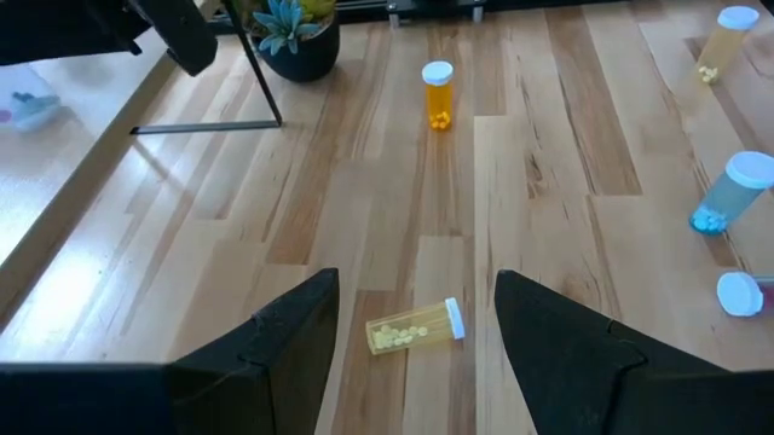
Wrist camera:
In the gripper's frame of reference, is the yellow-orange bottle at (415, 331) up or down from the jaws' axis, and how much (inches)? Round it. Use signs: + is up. -4
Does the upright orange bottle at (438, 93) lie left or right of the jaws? right
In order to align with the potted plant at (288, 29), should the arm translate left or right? left
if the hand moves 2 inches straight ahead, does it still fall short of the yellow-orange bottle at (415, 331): Yes.
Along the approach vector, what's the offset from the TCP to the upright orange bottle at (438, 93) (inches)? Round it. 11
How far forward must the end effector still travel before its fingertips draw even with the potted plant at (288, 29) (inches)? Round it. 13
